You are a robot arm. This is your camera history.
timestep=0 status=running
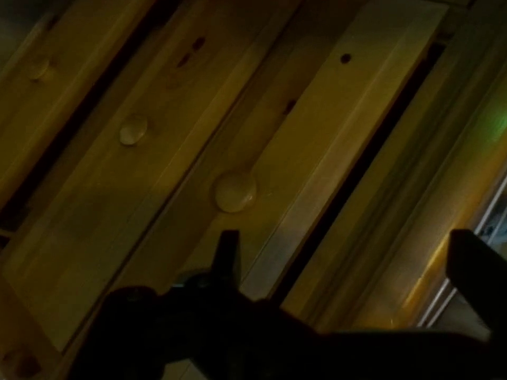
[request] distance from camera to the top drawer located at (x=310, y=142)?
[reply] As far as I can tell, the top drawer located at (x=310, y=142) is 37.6 cm from the camera.
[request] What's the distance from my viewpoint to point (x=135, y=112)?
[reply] Point (x=135, y=112) sits 54.5 cm from the camera.
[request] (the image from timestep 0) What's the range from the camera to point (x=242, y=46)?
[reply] The camera's distance to point (x=242, y=46) comes out to 50.2 cm.
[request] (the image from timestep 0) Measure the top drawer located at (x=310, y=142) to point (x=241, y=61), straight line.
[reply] The distance from the top drawer located at (x=310, y=142) to point (x=241, y=61) is 18.2 cm.
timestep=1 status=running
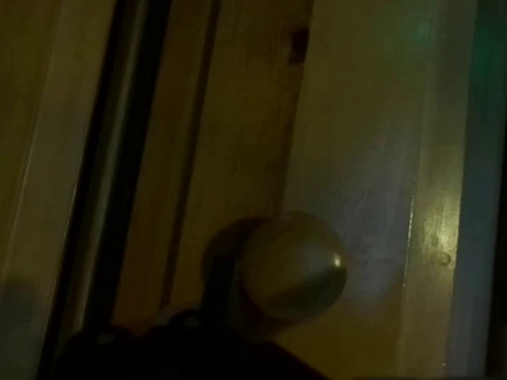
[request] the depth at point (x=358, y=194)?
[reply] The depth at point (x=358, y=194) is 22.2 cm.
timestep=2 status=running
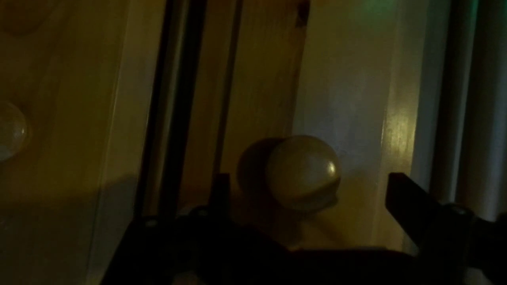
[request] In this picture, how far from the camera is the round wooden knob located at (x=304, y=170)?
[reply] The image puts the round wooden knob located at (x=304, y=170) at a depth of 16.9 cm.
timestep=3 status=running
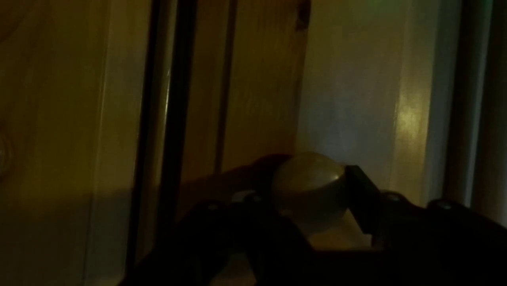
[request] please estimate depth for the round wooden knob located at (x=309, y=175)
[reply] The depth of the round wooden knob located at (x=309, y=175) is 15.4 cm.
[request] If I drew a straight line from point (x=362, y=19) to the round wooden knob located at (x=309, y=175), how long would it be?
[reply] In the real scene, point (x=362, y=19) and the round wooden knob located at (x=309, y=175) are separated by 10.1 cm, point to point.
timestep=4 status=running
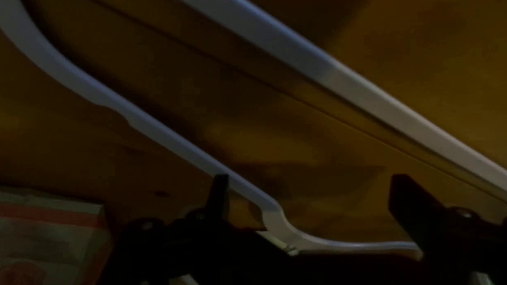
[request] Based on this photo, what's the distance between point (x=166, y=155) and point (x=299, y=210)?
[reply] The vector from point (x=166, y=155) to point (x=299, y=210) has a length of 10.3 cm.
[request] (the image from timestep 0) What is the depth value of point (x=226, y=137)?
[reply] The camera is separated from point (x=226, y=137) by 44.6 cm.
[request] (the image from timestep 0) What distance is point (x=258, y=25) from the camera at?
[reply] Point (x=258, y=25) is at a depth of 50.2 cm.
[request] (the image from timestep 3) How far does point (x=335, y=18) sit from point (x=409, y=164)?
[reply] The distance of point (x=409, y=164) from point (x=335, y=18) is about 10.0 cm.
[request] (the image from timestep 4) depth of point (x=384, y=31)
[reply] Point (x=384, y=31) sits 10.3 cm from the camera.
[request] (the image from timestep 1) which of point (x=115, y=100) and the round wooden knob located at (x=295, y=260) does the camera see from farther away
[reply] Of point (x=115, y=100) and the round wooden knob located at (x=295, y=260), the one sitting further away is point (x=115, y=100).
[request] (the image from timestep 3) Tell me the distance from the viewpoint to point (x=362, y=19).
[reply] The z-distance from the camera to point (x=362, y=19) is 17.6 cm.
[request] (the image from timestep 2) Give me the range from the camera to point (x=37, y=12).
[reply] Point (x=37, y=12) sits 22.0 cm from the camera.
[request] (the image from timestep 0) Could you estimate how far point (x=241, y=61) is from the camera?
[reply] The depth at point (x=241, y=61) is 49.5 cm.
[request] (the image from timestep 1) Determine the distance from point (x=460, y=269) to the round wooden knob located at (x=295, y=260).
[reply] In the real scene, point (x=460, y=269) and the round wooden knob located at (x=295, y=260) are separated by 9.6 cm, point to point.
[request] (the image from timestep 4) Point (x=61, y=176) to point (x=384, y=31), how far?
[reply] The distance of point (x=61, y=176) from point (x=384, y=31) is about 20.3 cm.
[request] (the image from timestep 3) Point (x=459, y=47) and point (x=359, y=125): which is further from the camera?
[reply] From the camera's viewpoint, the farther of point (x=459, y=47) and point (x=359, y=125) is point (x=459, y=47).
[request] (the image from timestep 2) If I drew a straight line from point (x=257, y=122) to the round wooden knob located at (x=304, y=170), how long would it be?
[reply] The distance separating point (x=257, y=122) and the round wooden knob located at (x=304, y=170) is roughly 4.8 cm.
